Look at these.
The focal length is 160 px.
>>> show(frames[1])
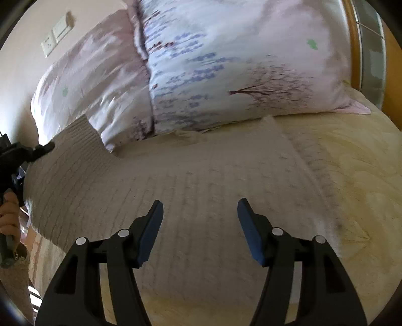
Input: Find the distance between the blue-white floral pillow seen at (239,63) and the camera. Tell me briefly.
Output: Close to 19.0 centimetres.
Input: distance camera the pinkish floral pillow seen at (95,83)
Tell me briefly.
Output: 24.5 centimetres, roughly.
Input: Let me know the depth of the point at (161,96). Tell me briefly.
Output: That's 24.8 centimetres.
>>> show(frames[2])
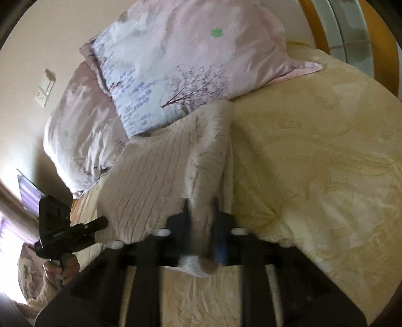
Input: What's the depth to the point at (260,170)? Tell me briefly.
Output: Roughly 16.4 centimetres from the viewpoint.
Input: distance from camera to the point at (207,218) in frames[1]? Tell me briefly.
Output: About 14.2 centimetres from the camera.
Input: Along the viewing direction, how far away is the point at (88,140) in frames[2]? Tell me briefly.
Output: Close to 39.1 centimetres.
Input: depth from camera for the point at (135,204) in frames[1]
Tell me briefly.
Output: 17.2 centimetres or so.
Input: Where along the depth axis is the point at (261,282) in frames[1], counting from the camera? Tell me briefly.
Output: 8.5 centimetres or so.
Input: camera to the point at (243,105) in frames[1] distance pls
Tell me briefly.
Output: Looks like 22.3 centimetres.
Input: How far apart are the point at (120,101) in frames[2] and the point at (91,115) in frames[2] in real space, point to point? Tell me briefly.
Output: Roughly 13.0 centimetres.
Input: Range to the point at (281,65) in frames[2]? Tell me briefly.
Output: The point at (281,65) in frames[2] sits about 22.2 centimetres away.
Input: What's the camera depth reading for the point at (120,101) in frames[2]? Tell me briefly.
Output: 31.7 centimetres or so.
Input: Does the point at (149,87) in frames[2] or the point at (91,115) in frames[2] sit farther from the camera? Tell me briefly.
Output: It's the point at (91,115) in frames[2].
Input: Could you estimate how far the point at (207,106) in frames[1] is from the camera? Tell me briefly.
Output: The point at (207,106) in frames[1] sits about 23.3 centimetres away.
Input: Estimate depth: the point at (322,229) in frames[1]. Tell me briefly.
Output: Around 9.4 centimetres.
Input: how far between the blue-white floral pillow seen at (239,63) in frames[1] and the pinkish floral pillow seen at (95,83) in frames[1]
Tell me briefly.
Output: About 29.0 centimetres.
